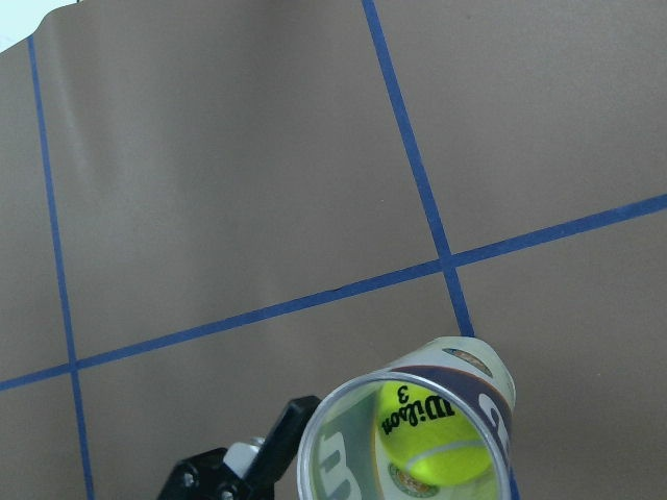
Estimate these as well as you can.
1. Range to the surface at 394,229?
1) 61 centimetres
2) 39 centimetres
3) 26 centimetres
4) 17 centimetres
2
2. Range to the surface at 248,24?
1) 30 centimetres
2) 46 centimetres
2
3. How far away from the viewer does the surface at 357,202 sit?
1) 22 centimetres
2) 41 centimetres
2
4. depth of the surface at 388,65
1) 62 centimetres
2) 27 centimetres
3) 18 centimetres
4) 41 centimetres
4
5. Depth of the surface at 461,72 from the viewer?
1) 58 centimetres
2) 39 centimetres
2
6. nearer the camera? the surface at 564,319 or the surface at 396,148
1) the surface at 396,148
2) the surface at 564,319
2
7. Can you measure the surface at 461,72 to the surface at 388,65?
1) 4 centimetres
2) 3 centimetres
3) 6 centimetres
3
